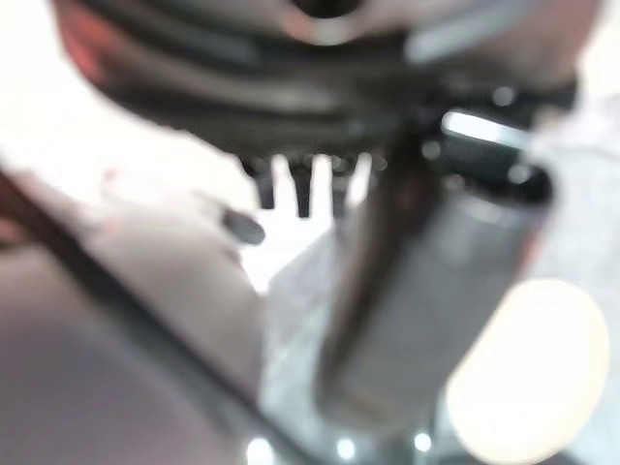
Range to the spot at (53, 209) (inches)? Approximately 5 in.
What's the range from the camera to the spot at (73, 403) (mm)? That's 93 mm.
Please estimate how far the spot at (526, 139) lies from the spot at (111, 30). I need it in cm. Roughly 6 cm.
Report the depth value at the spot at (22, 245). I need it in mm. 97 mm, roughly.
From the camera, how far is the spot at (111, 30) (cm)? 4 cm.
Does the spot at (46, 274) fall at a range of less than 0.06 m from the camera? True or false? false
